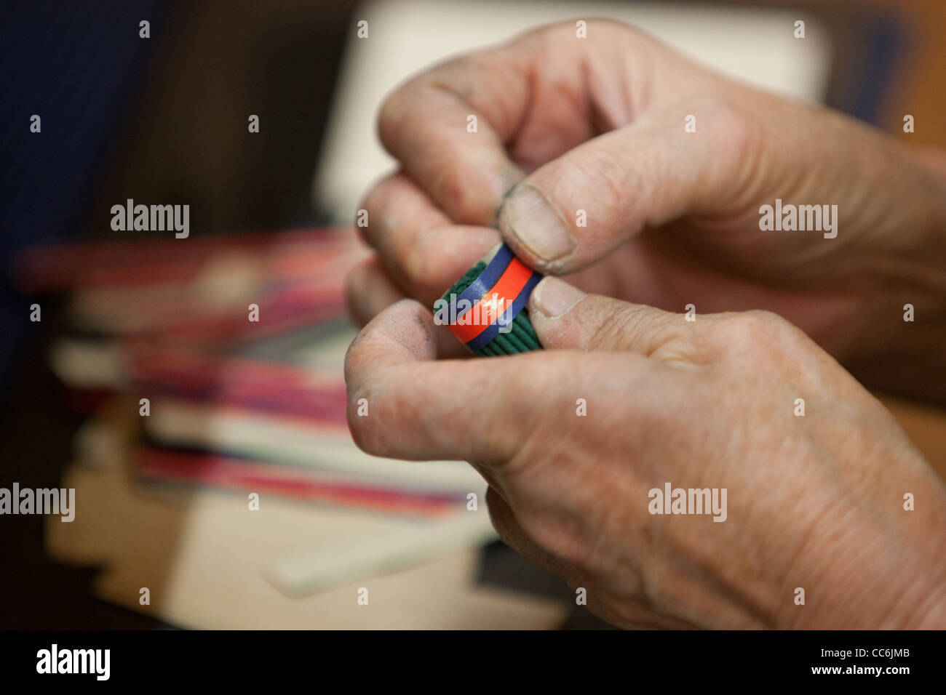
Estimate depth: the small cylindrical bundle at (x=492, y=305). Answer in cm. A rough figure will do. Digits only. 28
